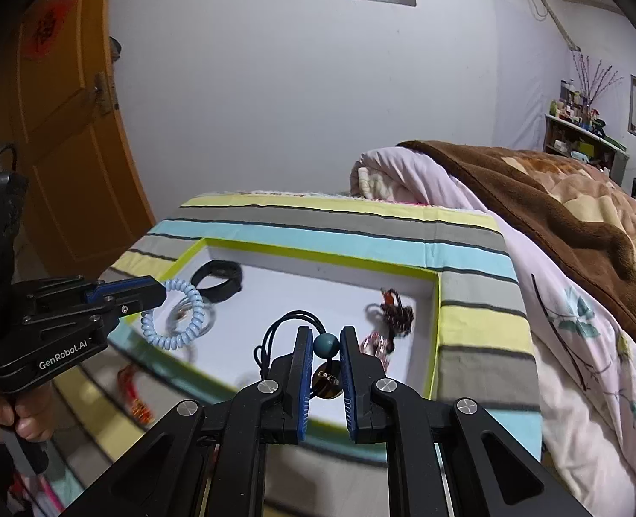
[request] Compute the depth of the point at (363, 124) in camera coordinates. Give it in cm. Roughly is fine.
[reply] roughly 120cm
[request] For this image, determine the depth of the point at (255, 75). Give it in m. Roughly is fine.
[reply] roughly 0.96m
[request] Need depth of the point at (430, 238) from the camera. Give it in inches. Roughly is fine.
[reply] roughly 12in
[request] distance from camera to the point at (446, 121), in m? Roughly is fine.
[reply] roughly 1.25m
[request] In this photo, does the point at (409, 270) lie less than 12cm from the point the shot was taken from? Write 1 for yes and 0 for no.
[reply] 0
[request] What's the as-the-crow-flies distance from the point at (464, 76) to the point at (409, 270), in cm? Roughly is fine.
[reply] roughly 157cm
